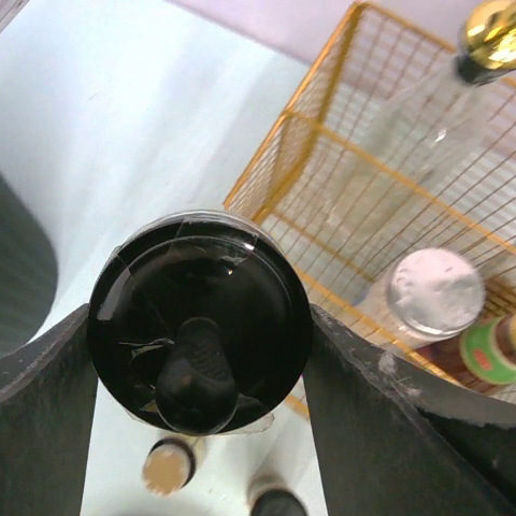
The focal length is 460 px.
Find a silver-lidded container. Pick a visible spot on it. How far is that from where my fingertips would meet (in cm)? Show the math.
Where the fingertips would meet: pixel (201, 313), depth ≈ 14.9 cm
Silver-lidded container: pixel (421, 301), depth ≈ 28.9 cm
Ahead = object depth − fingertip depth = 28.9 − 14.9 = 14.0 cm
Right of the fingertips ≈ 13.8 cm
Down from the fingertips ≈ 0.9 cm
Total distance = √(ahead² + right² + down²) = √(14.0² + 13.8² + 0.9²) = 19.7 cm
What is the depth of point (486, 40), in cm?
21.1
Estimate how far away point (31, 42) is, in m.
0.59
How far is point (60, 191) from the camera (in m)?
0.53
